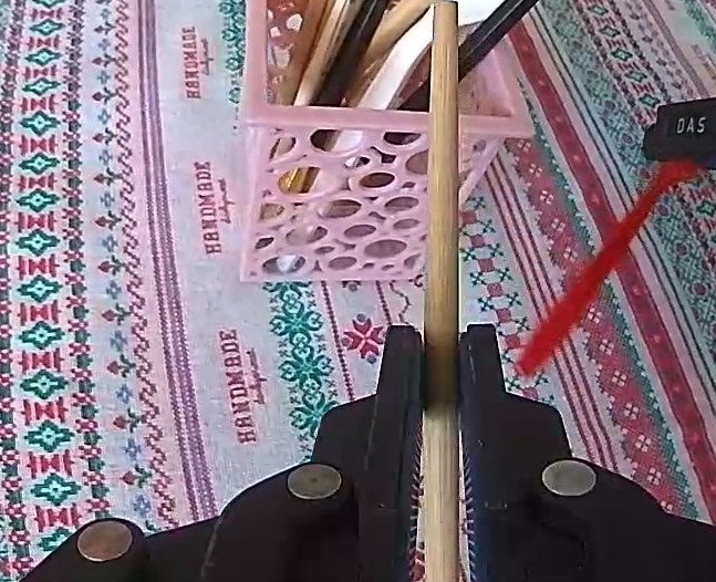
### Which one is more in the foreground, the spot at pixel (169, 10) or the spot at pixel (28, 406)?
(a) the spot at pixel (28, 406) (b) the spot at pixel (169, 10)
(a) the spot at pixel (28, 406)

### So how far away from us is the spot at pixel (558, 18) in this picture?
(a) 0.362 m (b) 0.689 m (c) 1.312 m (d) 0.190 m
(a) 0.362 m

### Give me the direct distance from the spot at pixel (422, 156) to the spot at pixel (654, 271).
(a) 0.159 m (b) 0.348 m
(a) 0.159 m

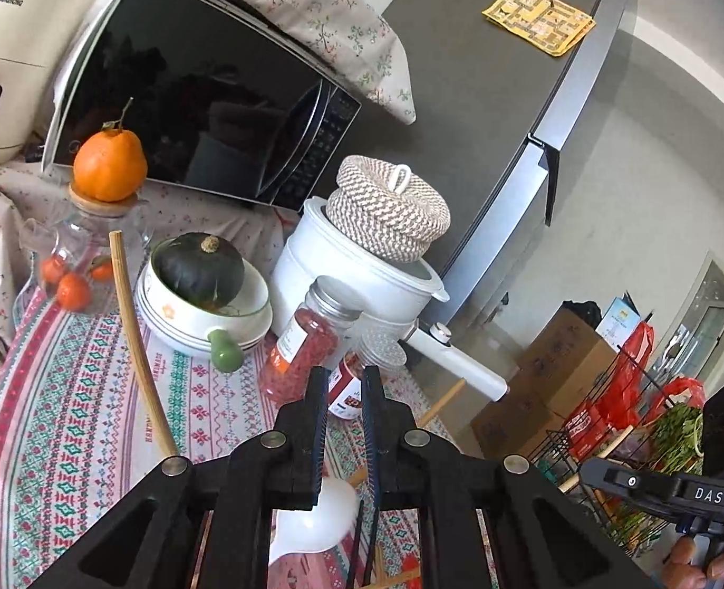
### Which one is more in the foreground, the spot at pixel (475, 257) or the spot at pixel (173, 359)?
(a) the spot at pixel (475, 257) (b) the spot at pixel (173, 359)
(b) the spot at pixel (173, 359)

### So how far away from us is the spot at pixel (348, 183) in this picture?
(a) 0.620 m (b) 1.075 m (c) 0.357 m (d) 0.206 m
(c) 0.357 m

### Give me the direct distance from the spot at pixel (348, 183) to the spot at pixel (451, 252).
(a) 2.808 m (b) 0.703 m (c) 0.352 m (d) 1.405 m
(c) 0.352 m

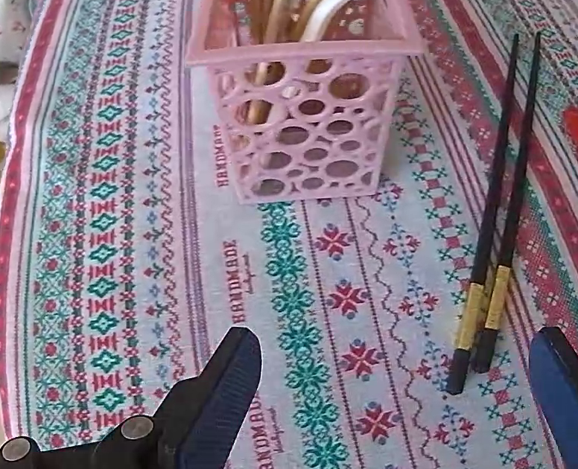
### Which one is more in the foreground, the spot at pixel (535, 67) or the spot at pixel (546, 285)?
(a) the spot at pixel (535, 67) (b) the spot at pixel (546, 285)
(b) the spot at pixel (546, 285)

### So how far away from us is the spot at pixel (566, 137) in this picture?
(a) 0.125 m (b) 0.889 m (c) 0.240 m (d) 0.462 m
(c) 0.240 m

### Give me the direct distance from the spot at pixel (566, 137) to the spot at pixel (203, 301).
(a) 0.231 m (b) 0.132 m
(a) 0.231 m

